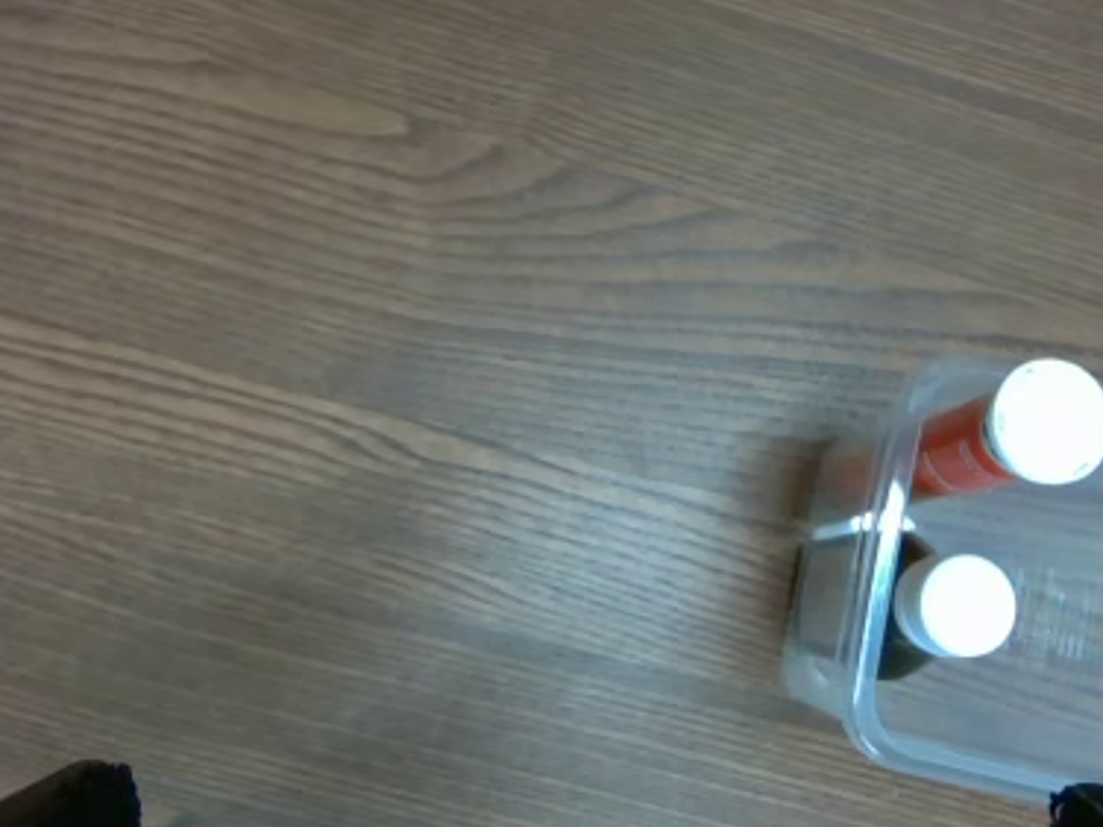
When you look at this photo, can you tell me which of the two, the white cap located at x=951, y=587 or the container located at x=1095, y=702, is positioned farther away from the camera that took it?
container
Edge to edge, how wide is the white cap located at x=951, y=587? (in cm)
3.4
